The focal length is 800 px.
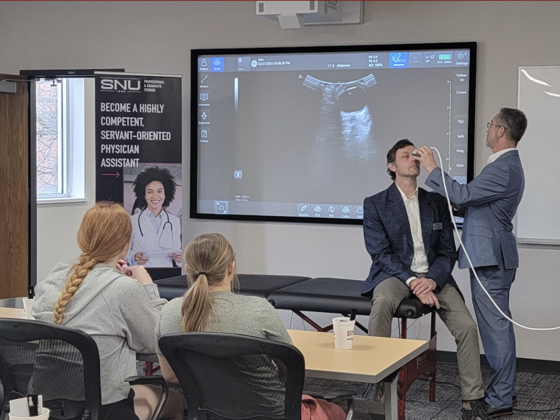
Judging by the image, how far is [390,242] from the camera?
14.5 feet

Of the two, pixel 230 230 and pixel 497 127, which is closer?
pixel 497 127

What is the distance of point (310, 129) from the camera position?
559 cm

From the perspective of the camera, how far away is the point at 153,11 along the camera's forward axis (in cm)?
596

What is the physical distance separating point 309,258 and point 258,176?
70cm

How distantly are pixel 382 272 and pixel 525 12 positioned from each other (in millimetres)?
1967

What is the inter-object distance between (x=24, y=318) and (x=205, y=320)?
1167 mm

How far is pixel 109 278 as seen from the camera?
2598 millimetres

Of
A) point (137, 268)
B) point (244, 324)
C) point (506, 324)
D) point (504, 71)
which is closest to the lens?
point (244, 324)

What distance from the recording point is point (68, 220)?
7608 millimetres

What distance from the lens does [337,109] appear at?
18.1 ft

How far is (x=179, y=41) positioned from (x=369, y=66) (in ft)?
4.74

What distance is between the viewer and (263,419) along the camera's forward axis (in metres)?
2.28

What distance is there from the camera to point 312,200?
18.4 ft

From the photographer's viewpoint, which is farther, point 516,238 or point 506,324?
point 516,238

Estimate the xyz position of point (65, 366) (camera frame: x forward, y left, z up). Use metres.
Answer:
(2.44, 0.65, -0.47)

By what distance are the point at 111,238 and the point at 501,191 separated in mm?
2254

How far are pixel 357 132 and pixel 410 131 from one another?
0.37 m

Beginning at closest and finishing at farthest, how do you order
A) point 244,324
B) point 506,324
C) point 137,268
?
point 244,324
point 137,268
point 506,324

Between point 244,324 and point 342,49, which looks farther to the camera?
point 342,49

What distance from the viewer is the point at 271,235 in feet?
18.8

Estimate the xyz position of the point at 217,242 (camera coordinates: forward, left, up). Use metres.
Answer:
(2.49, 0.19, -0.10)

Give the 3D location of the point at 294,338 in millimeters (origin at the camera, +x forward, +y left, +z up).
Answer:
(2972, -54, -477)
